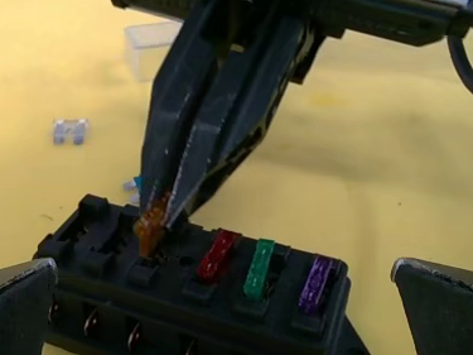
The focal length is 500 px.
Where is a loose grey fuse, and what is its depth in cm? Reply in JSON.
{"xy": [71, 130], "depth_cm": 25.4}
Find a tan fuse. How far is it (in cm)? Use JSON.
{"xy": [150, 230], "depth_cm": 14.2}
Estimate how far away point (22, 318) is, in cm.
8.3
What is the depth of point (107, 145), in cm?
25.0
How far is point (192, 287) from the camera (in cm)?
13.4
